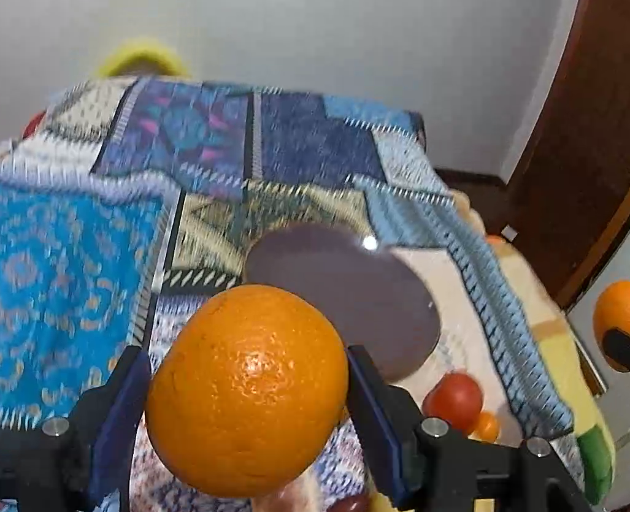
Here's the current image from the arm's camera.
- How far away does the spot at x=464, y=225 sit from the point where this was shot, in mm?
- 547 mm.
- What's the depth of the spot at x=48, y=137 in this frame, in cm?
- 37.5 cm.
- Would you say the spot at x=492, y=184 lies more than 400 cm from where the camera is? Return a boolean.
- False
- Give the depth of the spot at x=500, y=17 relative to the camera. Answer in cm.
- 141.3 cm.
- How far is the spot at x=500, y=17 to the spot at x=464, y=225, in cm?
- 157.4 cm.
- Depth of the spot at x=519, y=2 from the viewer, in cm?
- 137.4 cm.
